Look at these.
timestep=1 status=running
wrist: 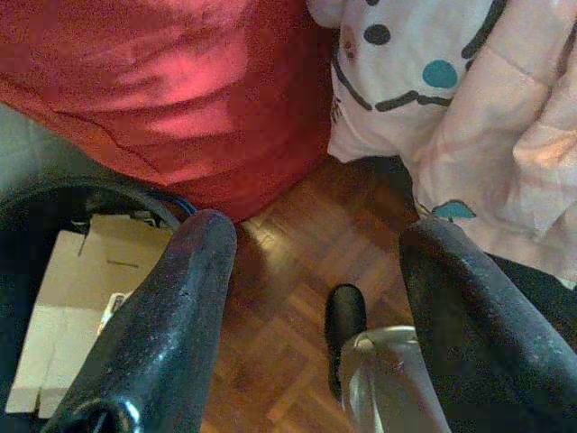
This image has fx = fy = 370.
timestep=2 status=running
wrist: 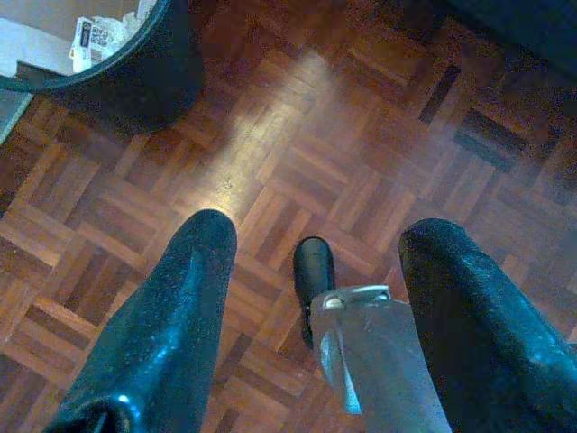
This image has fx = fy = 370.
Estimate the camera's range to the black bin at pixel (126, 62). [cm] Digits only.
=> 38.8
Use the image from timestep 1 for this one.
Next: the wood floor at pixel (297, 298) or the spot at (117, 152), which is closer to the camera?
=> spot at (117, 152)
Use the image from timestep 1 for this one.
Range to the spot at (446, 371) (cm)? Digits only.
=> 7.6
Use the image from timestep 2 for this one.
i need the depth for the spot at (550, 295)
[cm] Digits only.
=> 66.6
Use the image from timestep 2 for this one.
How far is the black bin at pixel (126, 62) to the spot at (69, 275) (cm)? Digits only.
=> 43.3
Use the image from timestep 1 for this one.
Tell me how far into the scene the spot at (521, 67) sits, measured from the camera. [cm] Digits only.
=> 22.9
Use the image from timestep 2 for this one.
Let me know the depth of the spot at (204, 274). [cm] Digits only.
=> 7.0
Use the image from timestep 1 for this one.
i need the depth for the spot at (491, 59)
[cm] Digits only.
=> 24.2
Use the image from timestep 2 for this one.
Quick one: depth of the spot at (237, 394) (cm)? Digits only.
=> 64.3
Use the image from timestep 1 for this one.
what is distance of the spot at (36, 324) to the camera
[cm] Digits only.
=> 42.9
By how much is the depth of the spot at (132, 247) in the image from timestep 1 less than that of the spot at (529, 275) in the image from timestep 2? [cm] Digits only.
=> 20.7
